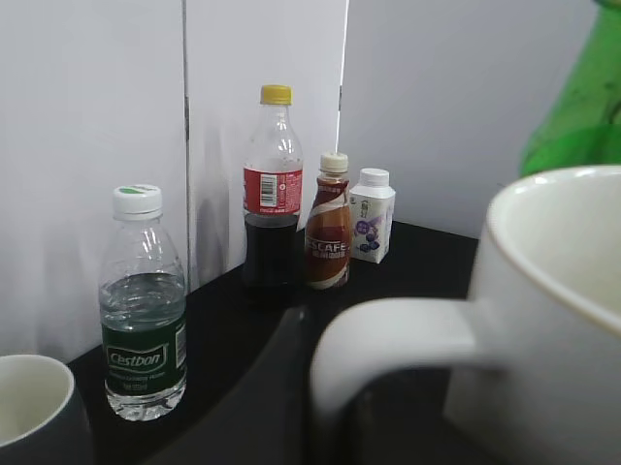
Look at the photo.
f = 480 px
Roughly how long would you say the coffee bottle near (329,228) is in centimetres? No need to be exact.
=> 16
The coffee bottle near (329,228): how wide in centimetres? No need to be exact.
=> 5
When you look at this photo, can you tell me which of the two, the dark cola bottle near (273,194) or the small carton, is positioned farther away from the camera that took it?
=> small carton
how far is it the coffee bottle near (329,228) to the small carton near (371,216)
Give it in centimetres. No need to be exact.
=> 12
